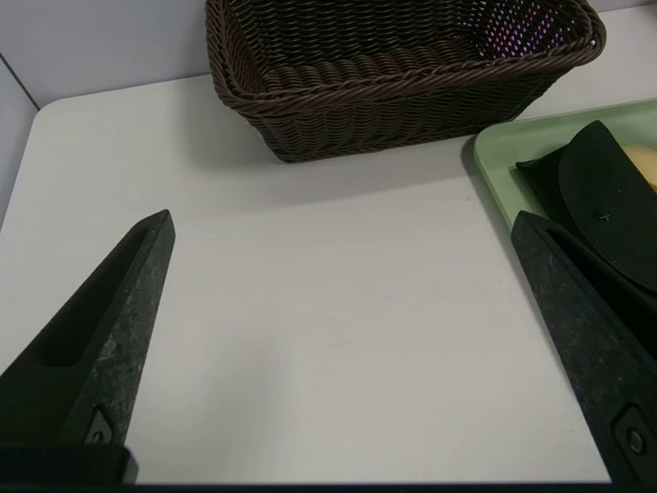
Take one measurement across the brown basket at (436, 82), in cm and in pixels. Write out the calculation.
True size ≈ 25.9 cm
Edges: (212, 74), (563, 74)
Size in the image = 563 − 212 = 351 px
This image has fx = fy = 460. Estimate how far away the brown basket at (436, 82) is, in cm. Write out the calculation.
Distance = focal length × true size ÷ size in the image = 460 × 25.9 ÷ 351 = 33.9 cm
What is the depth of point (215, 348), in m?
0.325
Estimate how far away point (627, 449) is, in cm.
7.6
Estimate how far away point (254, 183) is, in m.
0.410
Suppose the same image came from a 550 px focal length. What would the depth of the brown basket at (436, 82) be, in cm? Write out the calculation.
Distance = focal length × true size ÷ size in the image = 550 × 25.9 ÷ 351 = 40.6 cm
